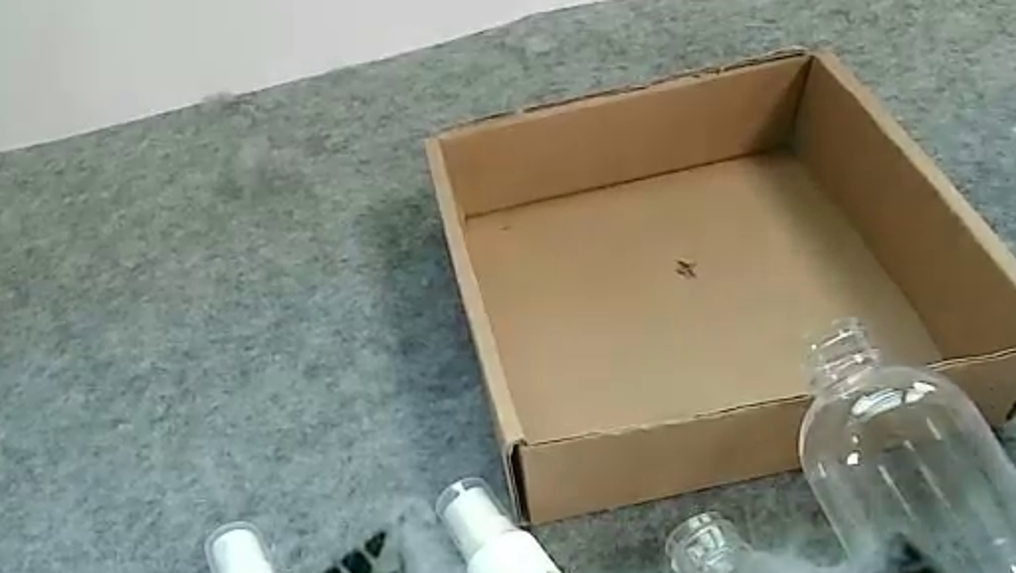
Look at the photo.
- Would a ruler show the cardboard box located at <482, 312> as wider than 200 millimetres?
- No
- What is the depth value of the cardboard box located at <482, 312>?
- Depth: 26.7 centimetres.
